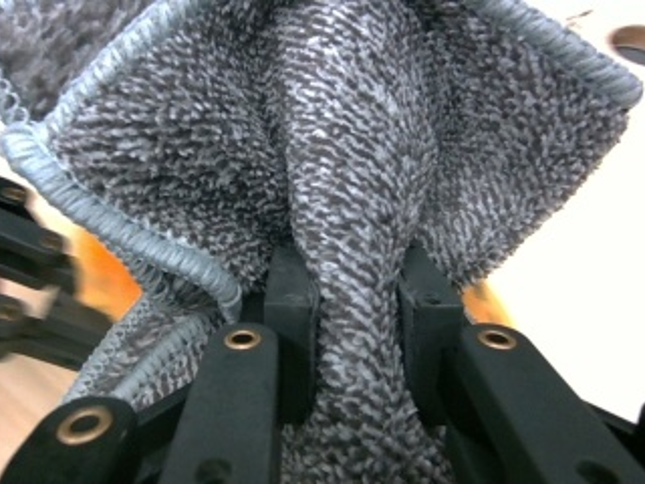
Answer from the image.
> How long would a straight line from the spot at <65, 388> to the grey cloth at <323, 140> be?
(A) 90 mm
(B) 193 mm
(B)
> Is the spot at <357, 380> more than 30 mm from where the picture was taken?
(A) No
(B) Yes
(B)
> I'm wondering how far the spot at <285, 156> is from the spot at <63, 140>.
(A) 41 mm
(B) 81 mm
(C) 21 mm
(A)
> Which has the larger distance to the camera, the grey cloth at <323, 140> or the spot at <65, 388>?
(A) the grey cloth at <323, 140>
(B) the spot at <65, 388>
(B)
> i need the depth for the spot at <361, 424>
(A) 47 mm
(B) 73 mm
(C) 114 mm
(B)
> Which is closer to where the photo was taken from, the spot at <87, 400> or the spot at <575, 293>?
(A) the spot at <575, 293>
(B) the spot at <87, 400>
(B)
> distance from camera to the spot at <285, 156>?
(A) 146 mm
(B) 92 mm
(B)
